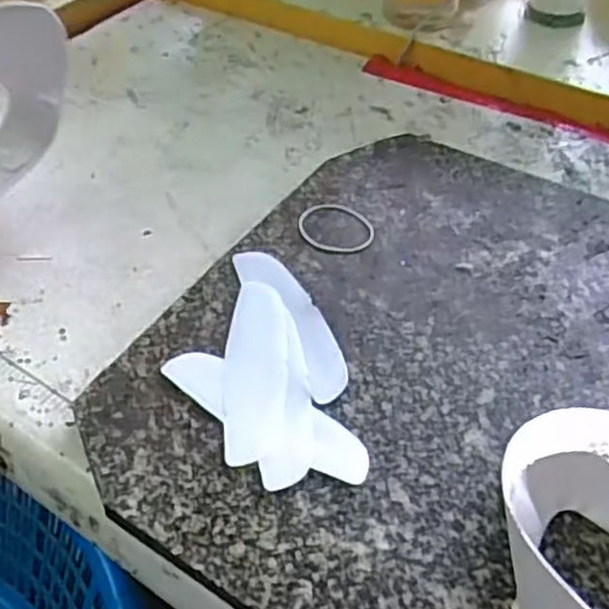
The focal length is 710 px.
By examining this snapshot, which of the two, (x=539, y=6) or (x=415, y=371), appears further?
(x=539, y=6)

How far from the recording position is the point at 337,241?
1.661 feet

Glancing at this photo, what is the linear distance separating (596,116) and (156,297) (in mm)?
414

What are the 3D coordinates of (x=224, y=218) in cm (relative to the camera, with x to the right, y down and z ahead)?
(-6.3, -6.8, 56.1)

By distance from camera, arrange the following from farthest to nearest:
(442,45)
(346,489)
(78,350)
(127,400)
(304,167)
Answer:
(442,45) → (304,167) → (78,350) → (127,400) → (346,489)

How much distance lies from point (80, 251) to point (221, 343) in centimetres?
15.9

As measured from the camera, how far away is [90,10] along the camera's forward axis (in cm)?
79.7

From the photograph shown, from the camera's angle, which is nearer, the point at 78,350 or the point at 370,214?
the point at 78,350

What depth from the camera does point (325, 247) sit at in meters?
0.504

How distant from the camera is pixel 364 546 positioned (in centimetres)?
36.0

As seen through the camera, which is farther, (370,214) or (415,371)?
(370,214)

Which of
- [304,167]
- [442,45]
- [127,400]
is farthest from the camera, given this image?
[442,45]

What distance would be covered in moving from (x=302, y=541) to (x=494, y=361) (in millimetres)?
160

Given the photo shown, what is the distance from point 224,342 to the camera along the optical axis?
17.69 inches

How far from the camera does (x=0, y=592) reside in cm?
62.2

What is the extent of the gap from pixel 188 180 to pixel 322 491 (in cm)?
31.1

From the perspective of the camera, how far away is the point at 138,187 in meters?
0.584

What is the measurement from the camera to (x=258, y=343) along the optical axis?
0.446m

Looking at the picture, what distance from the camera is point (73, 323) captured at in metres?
0.490

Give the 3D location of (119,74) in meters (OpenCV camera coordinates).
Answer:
(-0.183, -0.229, 0.707)

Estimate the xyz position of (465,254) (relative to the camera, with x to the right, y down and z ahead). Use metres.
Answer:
(0.111, -0.034, 0.493)

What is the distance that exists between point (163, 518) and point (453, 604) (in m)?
0.151

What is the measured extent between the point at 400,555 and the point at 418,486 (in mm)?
40
